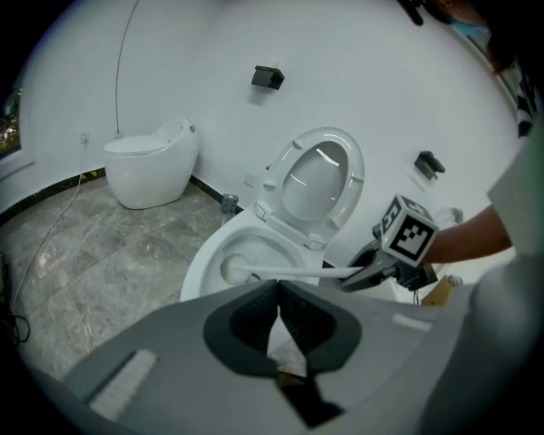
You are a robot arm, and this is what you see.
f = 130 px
Query: Say the depth of the handle at pixel 285,272.
Result: 0.297 metres
Query: Estimate the true distance between pixel 342,153 and the handle at pixel 285,272.
Result: 0.450 metres
Query: does pixel 342,153 sit closer to the lens than pixel 269,157 does
Result: Yes
Query: What depth would a depth sensor at the camera report for pixel 374,199?
Result: 0.696 metres
Query: Report the depth value at pixel 351,112.
Result: 0.559 metres
Query: Give me the depth of pixel 246,240.
Result: 0.513 metres
Query: Depth estimate for pixel 385,175, please.
Result: 0.622 metres
